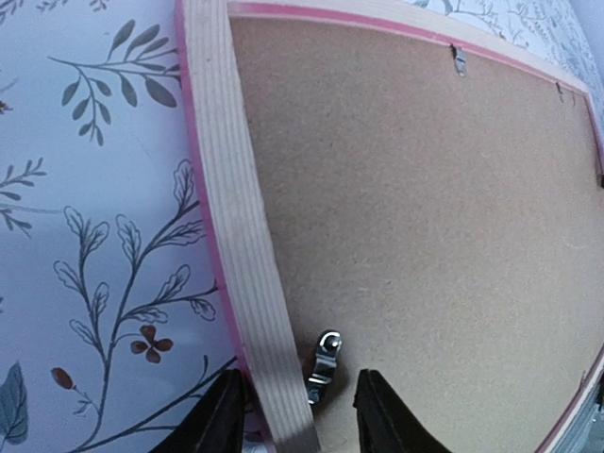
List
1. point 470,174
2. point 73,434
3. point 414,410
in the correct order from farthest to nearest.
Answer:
point 470,174 → point 414,410 → point 73,434

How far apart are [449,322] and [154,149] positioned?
13.5cm

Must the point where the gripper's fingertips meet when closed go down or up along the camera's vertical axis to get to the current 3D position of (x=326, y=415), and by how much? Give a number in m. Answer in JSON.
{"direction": "down", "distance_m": 0.019}

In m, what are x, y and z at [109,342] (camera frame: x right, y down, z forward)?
(-0.057, 0.036, 0.081)

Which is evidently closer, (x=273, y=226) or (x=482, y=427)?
(x=273, y=226)

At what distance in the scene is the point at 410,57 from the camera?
133mm

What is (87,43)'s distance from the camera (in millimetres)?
81

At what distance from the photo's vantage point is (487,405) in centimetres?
13.8

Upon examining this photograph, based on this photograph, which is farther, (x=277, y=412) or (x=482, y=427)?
(x=482, y=427)

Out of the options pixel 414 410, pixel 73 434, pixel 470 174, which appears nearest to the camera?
pixel 73 434

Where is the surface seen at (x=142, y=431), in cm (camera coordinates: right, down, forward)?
(-5.1, 6.9, 8.1)

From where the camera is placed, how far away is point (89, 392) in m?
0.076

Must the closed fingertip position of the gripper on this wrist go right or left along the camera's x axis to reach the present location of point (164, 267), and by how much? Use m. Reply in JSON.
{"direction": "left", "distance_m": 0.041}

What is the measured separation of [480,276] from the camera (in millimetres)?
138

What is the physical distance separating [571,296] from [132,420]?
11.33 inches

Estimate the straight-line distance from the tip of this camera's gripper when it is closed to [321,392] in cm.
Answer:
1.4

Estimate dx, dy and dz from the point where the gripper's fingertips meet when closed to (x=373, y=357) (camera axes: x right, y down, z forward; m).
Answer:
(0.028, -0.001, 0.018)

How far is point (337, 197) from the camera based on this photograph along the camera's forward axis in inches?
4.40

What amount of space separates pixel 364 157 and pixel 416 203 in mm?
30

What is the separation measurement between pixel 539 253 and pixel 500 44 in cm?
14.4

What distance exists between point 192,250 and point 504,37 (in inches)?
10.73

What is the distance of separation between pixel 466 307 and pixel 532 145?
0.126 m

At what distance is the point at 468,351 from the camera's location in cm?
13.2

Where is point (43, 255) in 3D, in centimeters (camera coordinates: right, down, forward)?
(-7.6, 1.0, 7.5)

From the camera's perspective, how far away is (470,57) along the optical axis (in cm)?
15.4

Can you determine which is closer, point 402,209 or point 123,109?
point 123,109

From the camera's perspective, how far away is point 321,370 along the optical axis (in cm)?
10.3
